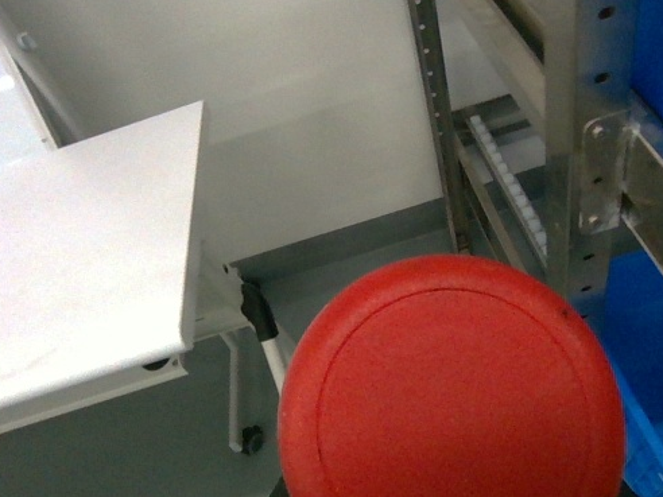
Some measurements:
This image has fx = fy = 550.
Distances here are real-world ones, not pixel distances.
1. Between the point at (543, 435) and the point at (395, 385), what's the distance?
0.017 m
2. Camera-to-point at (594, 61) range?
0.395 m
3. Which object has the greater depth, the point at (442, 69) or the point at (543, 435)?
the point at (442, 69)
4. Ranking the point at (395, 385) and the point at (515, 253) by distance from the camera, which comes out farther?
the point at (515, 253)
